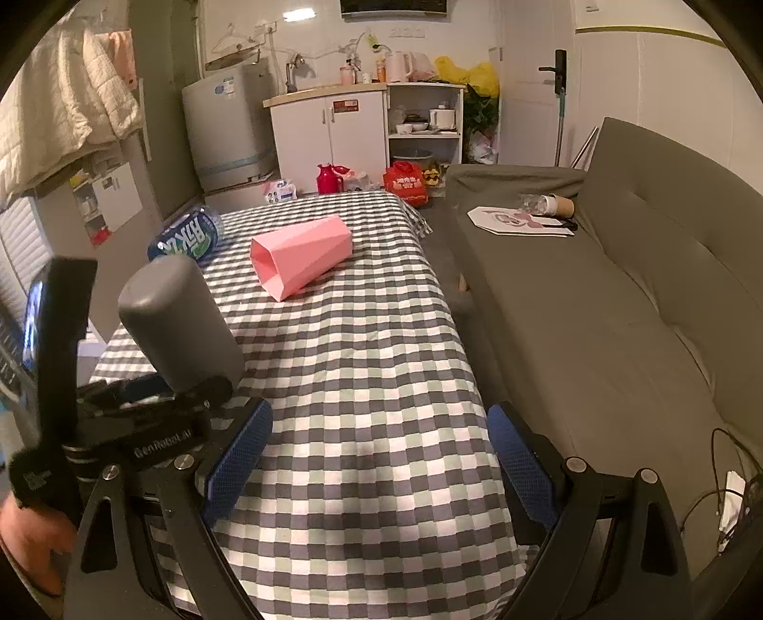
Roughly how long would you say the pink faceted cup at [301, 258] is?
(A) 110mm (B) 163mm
A

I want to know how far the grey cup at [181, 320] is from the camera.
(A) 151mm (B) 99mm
A

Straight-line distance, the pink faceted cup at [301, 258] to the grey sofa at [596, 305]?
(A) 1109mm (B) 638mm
B

